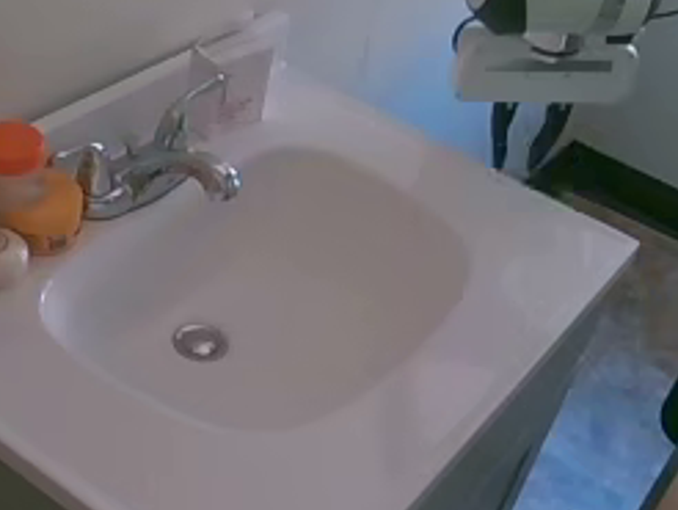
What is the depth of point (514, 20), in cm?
97.4
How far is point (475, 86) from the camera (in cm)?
116.1
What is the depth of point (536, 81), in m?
1.161
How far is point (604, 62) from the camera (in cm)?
115.2
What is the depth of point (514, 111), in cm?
119.4
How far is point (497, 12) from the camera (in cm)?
97.3
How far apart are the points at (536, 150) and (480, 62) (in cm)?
14.5
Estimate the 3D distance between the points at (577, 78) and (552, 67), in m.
0.031
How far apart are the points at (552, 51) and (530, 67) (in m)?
0.033
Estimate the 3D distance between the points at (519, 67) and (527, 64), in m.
0.009
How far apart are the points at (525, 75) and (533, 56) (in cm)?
2.3
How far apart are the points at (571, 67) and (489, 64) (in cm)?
9.0
